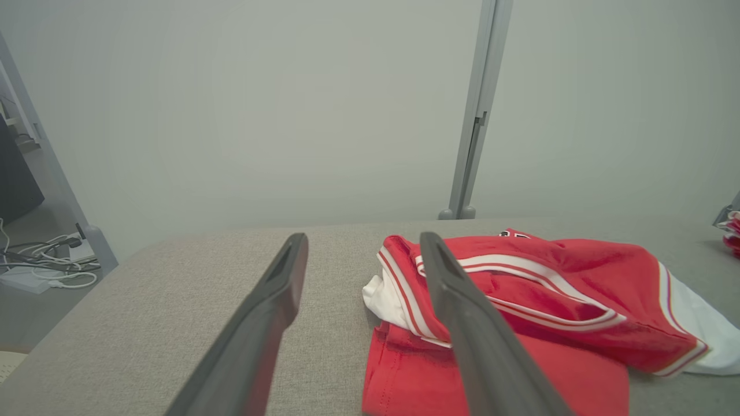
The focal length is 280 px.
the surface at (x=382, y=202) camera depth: 31 in
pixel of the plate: not visible
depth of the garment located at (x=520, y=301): 10 in
